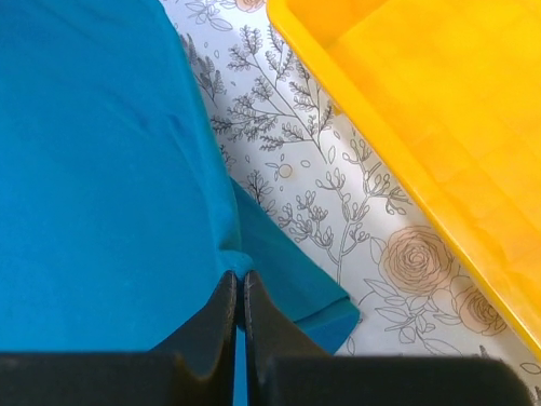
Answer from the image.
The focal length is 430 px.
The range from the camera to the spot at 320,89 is 283 mm.
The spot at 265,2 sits 311 mm from the camera.
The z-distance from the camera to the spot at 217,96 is 305 mm.
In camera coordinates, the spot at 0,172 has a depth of 350 mm.
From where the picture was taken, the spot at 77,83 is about 344 mm away.
